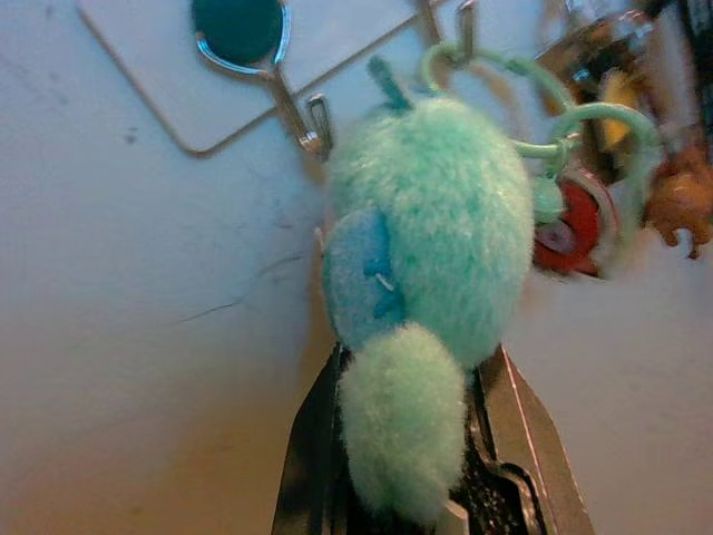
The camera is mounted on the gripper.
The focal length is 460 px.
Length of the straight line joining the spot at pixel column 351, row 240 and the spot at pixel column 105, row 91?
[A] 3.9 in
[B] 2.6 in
B
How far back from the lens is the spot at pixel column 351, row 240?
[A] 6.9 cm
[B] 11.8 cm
A
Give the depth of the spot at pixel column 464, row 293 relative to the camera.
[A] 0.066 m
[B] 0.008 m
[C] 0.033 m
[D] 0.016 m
A
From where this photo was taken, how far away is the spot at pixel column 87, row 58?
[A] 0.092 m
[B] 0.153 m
A
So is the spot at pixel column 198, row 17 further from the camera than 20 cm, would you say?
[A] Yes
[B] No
B
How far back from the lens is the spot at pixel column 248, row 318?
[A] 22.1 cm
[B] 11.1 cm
B
